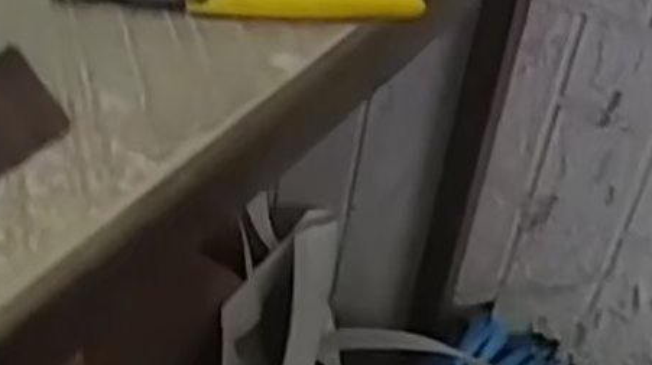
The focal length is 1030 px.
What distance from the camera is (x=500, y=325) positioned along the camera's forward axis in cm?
91.4

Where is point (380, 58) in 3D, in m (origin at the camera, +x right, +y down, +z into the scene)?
(0.027, -0.060, 0.499)

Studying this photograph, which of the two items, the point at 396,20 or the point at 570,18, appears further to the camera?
the point at 570,18

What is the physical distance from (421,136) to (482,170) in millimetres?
76

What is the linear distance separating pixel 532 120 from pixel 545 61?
57mm

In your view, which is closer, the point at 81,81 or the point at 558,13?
the point at 81,81

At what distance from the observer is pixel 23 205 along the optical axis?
1.074 feet

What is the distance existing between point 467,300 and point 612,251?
14.8 cm

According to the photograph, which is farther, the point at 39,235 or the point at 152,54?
the point at 152,54

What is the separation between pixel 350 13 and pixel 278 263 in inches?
15.96

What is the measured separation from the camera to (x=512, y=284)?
2.953ft

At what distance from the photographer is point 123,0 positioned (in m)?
0.447

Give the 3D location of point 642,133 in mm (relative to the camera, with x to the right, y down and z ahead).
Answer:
(241, -38, 792)

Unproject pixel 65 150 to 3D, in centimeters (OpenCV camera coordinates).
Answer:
(-9.1, -1.1, 35.5)

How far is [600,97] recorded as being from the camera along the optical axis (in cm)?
79.1

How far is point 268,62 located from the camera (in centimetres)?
42.6

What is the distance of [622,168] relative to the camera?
0.817 metres

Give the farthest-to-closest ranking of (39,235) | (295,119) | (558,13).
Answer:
1. (558,13)
2. (295,119)
3. (39,235)

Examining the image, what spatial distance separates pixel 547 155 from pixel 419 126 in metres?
0.114

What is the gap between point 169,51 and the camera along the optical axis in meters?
0.425

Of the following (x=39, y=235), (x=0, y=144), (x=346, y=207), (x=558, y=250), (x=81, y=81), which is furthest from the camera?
(x=346, y=207)

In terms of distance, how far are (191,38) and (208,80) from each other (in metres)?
0.038

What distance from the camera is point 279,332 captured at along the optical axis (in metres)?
0.836
